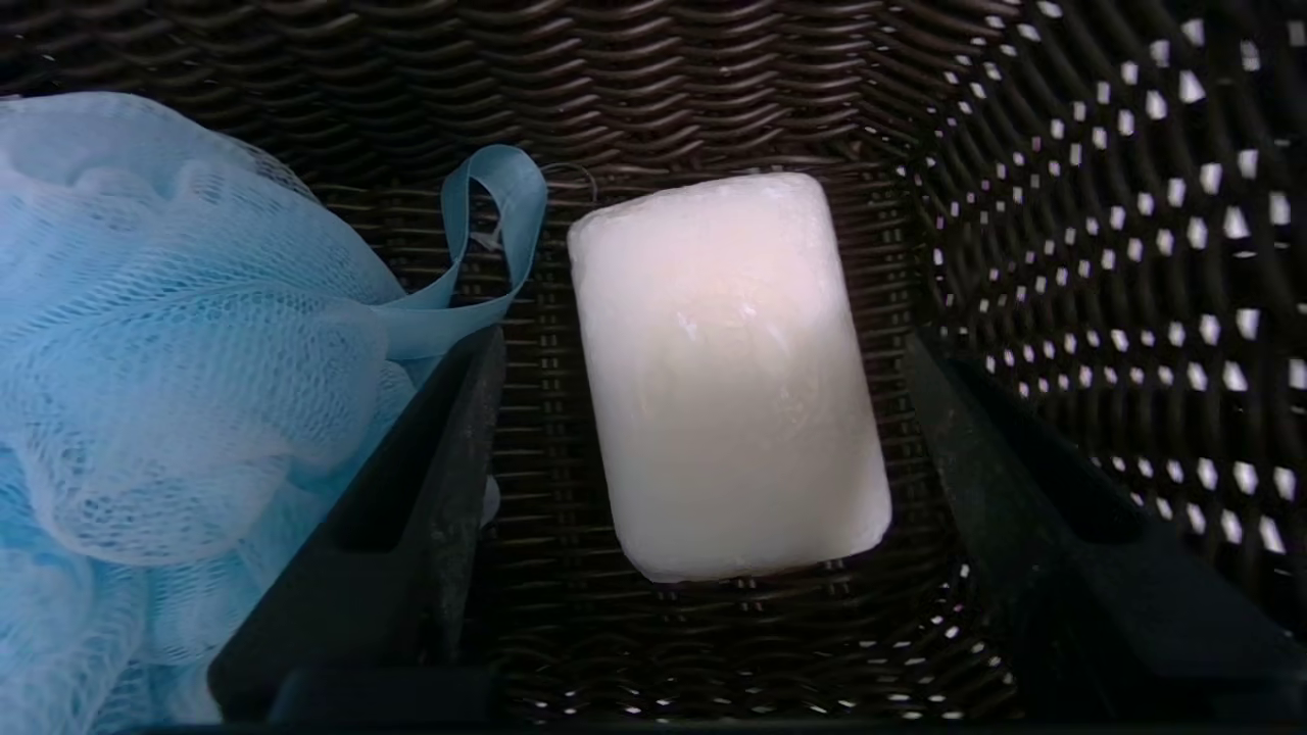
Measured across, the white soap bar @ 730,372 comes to 2.3 inches.
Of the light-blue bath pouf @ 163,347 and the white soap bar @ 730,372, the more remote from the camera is the white soap bar.
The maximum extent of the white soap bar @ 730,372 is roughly 3.4 inches.
